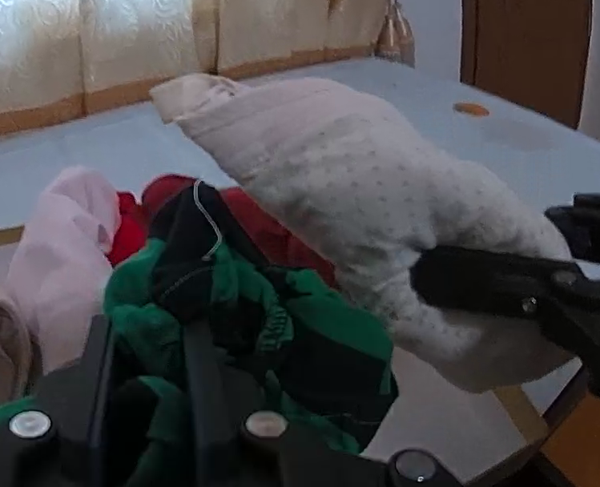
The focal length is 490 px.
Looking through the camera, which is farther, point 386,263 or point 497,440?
point 497,440

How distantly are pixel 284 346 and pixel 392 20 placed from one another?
2.714ft

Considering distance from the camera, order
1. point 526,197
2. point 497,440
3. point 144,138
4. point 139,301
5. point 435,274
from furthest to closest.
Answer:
point 144,138 > point 526,197 > point 497,440 > point 435,274 > point 139,301

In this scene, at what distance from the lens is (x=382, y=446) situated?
0.670 feet

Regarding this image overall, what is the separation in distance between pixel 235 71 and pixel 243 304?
1.987 feet

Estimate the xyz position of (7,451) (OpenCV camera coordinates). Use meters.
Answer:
(-0.044, 0.035, 0.063)

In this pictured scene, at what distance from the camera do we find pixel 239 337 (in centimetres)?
12.5

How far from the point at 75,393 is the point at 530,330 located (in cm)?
13.2

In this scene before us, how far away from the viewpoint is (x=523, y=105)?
3.755 ft

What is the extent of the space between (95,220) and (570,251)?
0.201 m

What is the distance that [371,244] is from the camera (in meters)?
0.151

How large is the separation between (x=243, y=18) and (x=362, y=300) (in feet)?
1.874

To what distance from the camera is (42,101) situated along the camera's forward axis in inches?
20.64

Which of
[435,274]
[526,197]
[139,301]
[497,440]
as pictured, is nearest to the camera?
[139,301]

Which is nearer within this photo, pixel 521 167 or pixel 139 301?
pixel 139 301

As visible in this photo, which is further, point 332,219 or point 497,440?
point 497,440

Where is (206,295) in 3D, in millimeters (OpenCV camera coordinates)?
(-22, 13, 117)

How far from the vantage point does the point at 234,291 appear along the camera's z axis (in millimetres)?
124

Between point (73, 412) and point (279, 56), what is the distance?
2.273ft

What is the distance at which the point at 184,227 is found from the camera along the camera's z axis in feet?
0.414

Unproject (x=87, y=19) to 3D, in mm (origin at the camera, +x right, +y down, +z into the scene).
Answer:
(-240, -268, 497)

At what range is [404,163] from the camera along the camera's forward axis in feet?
0.474

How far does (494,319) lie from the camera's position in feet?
0.481
